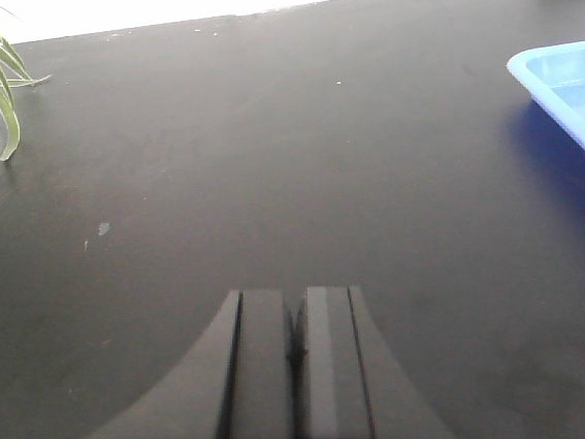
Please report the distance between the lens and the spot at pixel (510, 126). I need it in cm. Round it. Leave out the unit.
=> 40
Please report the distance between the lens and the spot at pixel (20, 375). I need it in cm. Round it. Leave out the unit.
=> 27
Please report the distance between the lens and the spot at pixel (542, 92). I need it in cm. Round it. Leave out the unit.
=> 38
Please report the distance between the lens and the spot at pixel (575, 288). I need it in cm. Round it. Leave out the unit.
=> 27
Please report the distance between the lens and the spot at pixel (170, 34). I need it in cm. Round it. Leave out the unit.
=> 70
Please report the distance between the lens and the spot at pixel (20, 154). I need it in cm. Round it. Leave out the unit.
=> 48
